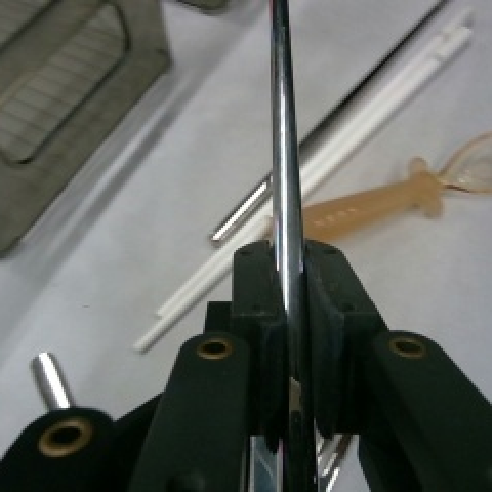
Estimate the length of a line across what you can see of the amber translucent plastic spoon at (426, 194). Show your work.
True size ≈ 2.7 cm
Endpoints: (414, 159), (434, 215)
Size in the image = √((434 − 414)² + (215 − 159)²) = 59 px
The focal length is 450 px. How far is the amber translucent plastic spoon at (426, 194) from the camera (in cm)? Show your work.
Depth = focal length × true size / size in the image = 450 × 2.7 / 59 = 20.6 cm
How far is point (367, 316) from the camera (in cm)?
7.6
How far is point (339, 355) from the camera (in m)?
0.075
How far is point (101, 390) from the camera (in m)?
0.177
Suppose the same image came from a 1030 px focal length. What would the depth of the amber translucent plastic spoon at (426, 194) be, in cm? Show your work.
Depth = focal length × true size / size in the image = 1030 × 2.7 / 59 = 47.1 cm
